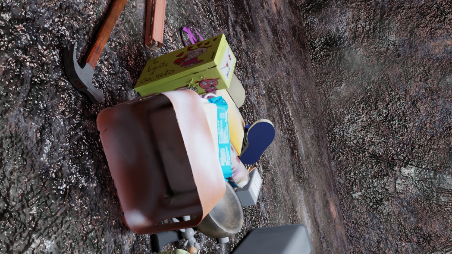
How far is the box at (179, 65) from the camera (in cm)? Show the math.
Edges: (135, 90), (235, 56)
Actual size ~ 24.8 cm
Size in pixels = sqrt((235 - 135)**2 + (90 - 56)**2) = 106 px
Focal length ~ 400 px
Depth = focal length * actual size / size in pixels = 400 * 24.8 / 106 = 93.6 cm
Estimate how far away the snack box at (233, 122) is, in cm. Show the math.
Edges: (209, 93), (240, 154)
Actual size ~ 21.3 cm
Size in pixels = sqrt((240 - 209)**2 + (154 - 93)**2) = 68 px
Depth = focal length * actual size / size in pixels = 400 * 21.3 / 68 = 125.3 cm
